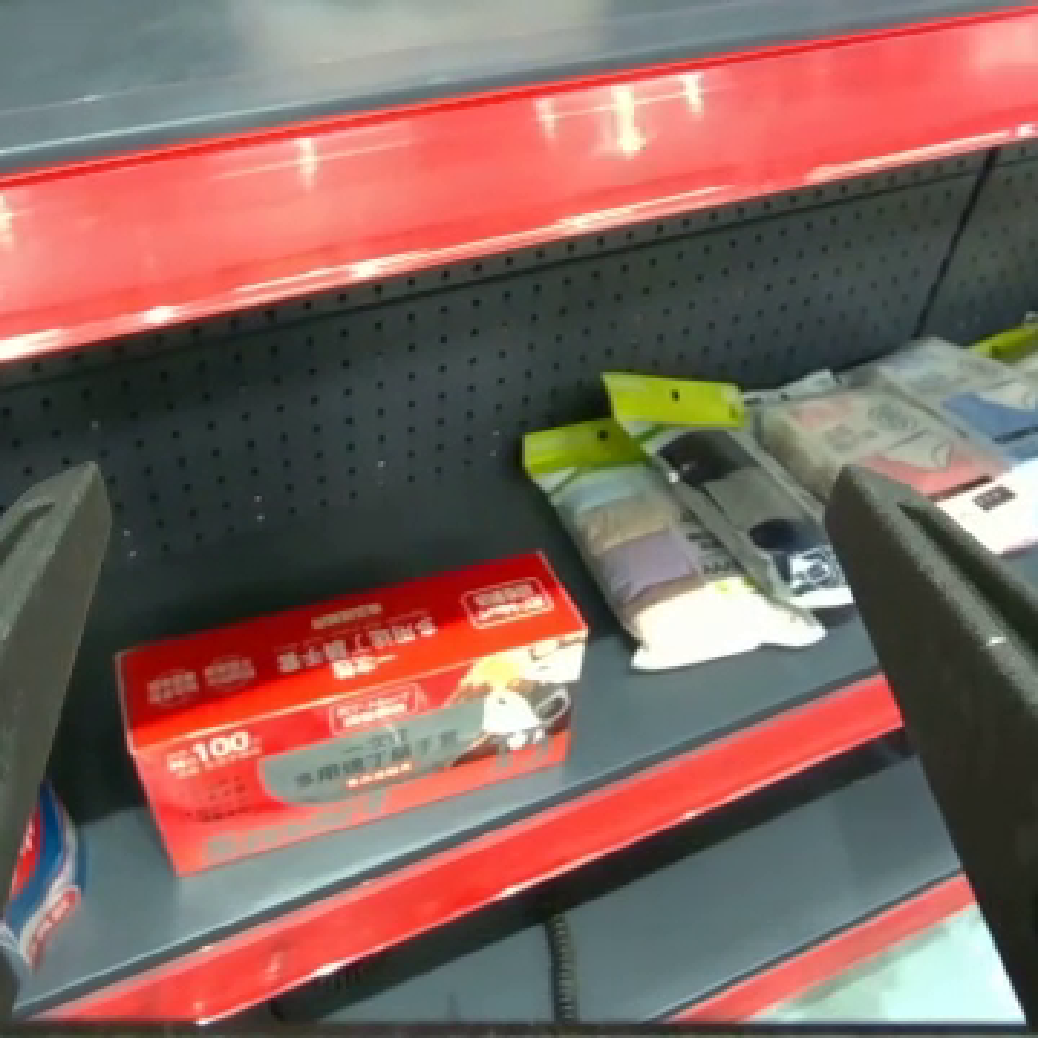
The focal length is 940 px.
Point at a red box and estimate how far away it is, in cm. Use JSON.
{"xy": [335, 710], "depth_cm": 47.2}
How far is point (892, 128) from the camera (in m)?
0.292
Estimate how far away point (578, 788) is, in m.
0.569
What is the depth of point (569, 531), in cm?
71.7
